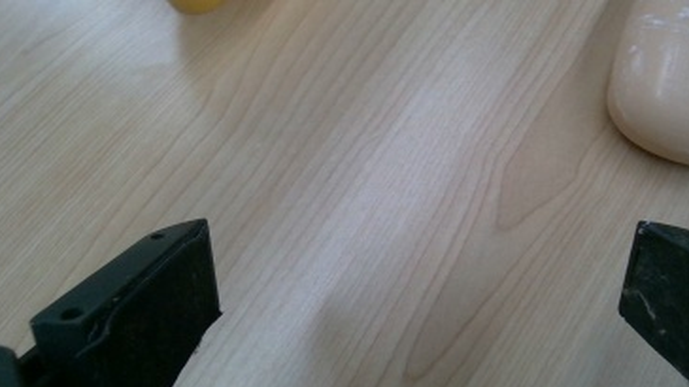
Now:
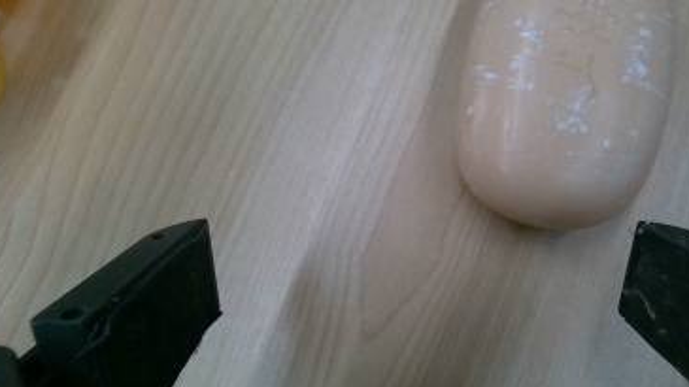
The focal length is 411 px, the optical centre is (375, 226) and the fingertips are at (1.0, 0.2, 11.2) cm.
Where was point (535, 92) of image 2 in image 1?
out of view
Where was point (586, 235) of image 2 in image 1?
out of view
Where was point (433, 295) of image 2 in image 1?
[565, 205]
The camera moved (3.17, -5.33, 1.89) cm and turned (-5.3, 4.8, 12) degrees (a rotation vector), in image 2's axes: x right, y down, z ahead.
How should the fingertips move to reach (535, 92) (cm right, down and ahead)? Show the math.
Match in image 1: out of view, so can't triangulate
Depth by eye ≈ 10.6 cm
Right of the camera = (x - centre x) * depth / focal length = (535 - 375) * 10.6 / 411 = 4.1 cm
Down from the camera = (y - centre y) * depth / focal length = (92 - 226) * 10.6 / 411 = -3.5 cm
From the fingertips = (right, down, depth) - fingertips = (4.1, -3.5, 10.6) - (1.0, 0.2, 11.2) = (3.1, -3.7, -0.6) cm
Would closing now pinch that exact spot? no
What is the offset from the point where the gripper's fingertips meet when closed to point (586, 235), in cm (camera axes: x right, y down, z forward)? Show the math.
Match in image 1: out of view, so can't triangulate
Depth by eye ≈ 12.5 cm
Right of the camera = (x - centre x) * depth / focal length = (586 - 375) * 12.5 / 411 = 6.4 cm
Down from the camera = (y - centre y) * depth / focal length = (235 - 226) * 12.5 / 411 = 0.3 cm
From the fingertips = (right, down, depth) - fingertips = (6.4, 0.3, 12.5) - (1.0, 0.2, 11.2) = (5.4, 0.1, 1.3) cm
Would closing now pinch that exact spot? no
